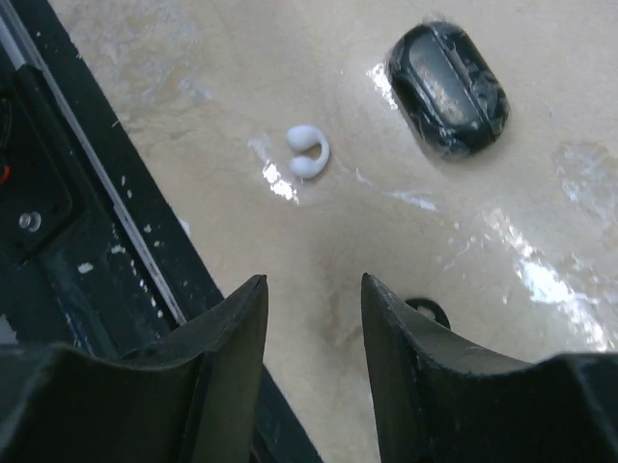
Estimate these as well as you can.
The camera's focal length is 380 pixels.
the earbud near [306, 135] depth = 20.3cm.
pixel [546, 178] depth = 17.2cm.
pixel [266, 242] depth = 21.5cm.
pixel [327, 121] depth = 20.8cm.
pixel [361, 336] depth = 19.5cm.
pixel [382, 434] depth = 9.7cm.
